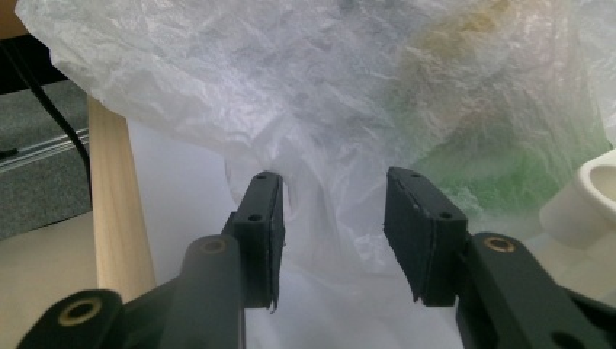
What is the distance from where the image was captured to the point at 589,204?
93 mm

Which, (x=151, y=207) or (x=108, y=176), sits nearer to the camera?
(x=151, y=207)

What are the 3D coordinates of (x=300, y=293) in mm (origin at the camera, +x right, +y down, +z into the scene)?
(-4, 58, 154)

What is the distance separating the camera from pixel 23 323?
248 mm

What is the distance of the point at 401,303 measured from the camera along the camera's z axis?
0.14 m

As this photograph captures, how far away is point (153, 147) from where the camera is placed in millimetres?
220

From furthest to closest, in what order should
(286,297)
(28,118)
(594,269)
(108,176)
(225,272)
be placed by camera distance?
1. (28,118)
2. (108,176)
3. (286,297)
4. (594,269)
5. (225,272)

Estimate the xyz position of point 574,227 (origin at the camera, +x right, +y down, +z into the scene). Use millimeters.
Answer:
(85, 17, 100)

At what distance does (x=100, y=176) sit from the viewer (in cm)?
22.9

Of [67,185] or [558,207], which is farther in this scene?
[67,185]

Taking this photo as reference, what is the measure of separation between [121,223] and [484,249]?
0.21 metres

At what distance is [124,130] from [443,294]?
26.4cm

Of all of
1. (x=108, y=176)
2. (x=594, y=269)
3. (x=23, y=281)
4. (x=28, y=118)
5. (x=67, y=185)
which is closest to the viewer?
(x=594, y=269)

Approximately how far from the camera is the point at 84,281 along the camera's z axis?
0.865ft

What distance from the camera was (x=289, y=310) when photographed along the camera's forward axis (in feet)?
0.49

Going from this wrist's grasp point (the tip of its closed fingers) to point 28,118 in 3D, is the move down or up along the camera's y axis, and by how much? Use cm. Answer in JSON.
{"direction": "up", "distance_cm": 22.3}

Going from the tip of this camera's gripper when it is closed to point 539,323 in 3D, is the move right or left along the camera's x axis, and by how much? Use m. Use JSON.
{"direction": "right", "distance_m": 0.028}

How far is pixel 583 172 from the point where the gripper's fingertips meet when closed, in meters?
0.08

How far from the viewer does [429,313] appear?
0.475 feet

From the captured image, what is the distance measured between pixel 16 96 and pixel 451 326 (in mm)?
1775

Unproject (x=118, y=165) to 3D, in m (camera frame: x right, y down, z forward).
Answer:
(-0.141, -0.007, 0.234)

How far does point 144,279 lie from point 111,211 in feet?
0.20

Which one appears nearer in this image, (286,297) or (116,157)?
(286,297)

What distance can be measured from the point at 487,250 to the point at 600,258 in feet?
0.20

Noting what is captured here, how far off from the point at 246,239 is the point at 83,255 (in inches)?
11.01

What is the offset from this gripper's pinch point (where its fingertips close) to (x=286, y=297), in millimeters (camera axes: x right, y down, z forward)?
(-19, 54, 42)

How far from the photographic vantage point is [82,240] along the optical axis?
11.24 inches
